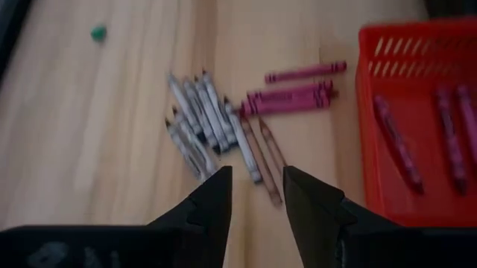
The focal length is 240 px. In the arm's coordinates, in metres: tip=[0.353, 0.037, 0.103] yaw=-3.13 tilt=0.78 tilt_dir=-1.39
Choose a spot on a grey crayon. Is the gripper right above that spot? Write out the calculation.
Grey crayon: at (252, 167)
Spot straight below the gripper: (273, 208)
Offset right in the image ~ -0.017 m
Offset up in the image ~ 0.034 m
Image right, in the arm's axes = (cos(yaw), sin(yaw)) = (cos(-3.13), sin(-3.13)) = (-1.000, -0.012)
Image up, in the arm's axes = (-sin(yaw), cos(yaw)) = (0.012, -1.000)
Move = offset right * image right + offset up * image up = -0.017 * (-1.000, -0.012) + 0.034 * (0.012, -1.000) = (0.017, -0.034) m
Target = tip + move = (0.353, 0.037) + (0.017, -0.034) = (0.370, 0.003) m
Length of the move = sqrt(0.017**2 + (-0.034)**2) = 0.038 m
Lined up (within 0.02 m)? 0.038 >= 0.02, so no
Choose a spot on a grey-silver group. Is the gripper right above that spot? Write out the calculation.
Grey-silver group: at (206, 125)
Spot straight below the gripper: (273, 208)
Offset right in the image ~ -0.059 m
Offset up in the image ~ 0.078 m
Image right, in the arm's axes = (cos(yaw), sin(yaw)) = (cos(-3.13), sin(-3.13)) = (-1.000, -0.012)
Image up, in the arm's axes = (-sin(yaw), cos(yaw)) = (0.012, -1.000)
Move = offset right * image right + offset up * image up = -0.059 * (-1.000, -0.012) + 0.078 * (0.012, -1.000) = (0.060, -0.077) m
Target = tip + move = (0.353, 0.037) + (0.060, -0.077) = (0.413, -0.040) m
Length of the move = sqrt(0.060**2 + (-0.077)**2) = 0.098 m
Lined up (within 0.02 m)? 0.098 >= 0.02, so no
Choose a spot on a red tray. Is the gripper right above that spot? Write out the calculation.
Red tray: at (418, 56)
Spot straight below the gripper: (273, 208)
Offset right in the image ~ 0.128 m
Offset up in the image ~ 0.115 m
Image right, in the arm's axes = (cos(yaw), sin(yaw)) = (cos(-3.13), sin(-3.13)) = (-1.000, -0.012)
Image up, in the arm's axes = (-sin(yaw), cos(yaw)) = (0.012, -1.000)
Move = offset right * image right + offset up * image up = 0.128 * (-1.000, -0.012) + 0.115 * (0.012, -1.000) = (-0.127, -0.117) m
Target = tip + move = (0.353, 0.037) + (-0.127, -0.117) = (0.226, -0.080) m
Length of the move = sqrt((-0.127)**2 + (-0.117)**2) = 0.173 m
Lined up (within 0.02 m)? 0.173 >= 0.02, so no
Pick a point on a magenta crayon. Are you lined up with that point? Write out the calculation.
Magenta crayon: at (317, 70)
Spot straight below the gripper: (273, 208)
Offset right in the image ~ 0.050 m
Offset up in the image ~ 0.128 m
Image right, in the arm's axes = (cos(yaw), sin(yaw)) = (cos(-3.13), sin(-3.13)) = (-1.000, -0.012)
Image up, in the arm's axes = (-sin(yaw), cos(yaw)) = (0.012, -1.000)
Move = offset right * image right + offset up * image up = 0.050 * (-1.000, -0.012) + 0.128 * (0.012, -1.000) = (-0.048, -0.129) m
Target = tip + move = (0.353, 0.037) + (-0.048, -0.129) = (0.305, -0.092) m
Length of the move = sqrt((-0.048)**2 + (-0.129)**2) = 0.138 m
Lined up (within 0.02 m)? 0.138 >= 0.02, so no
